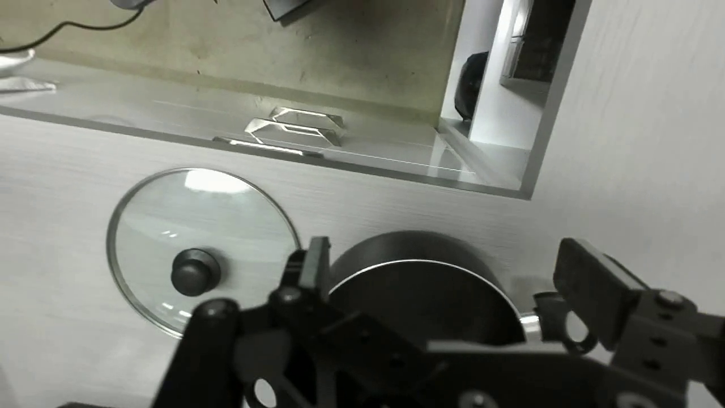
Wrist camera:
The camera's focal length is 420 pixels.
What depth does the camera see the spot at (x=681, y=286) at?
approximately 53.0 cm
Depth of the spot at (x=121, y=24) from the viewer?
approximately 127.7 cm
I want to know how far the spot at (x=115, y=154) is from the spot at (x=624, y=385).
approximately 54.8 cm
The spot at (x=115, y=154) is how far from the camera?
approximately 49.4 cm
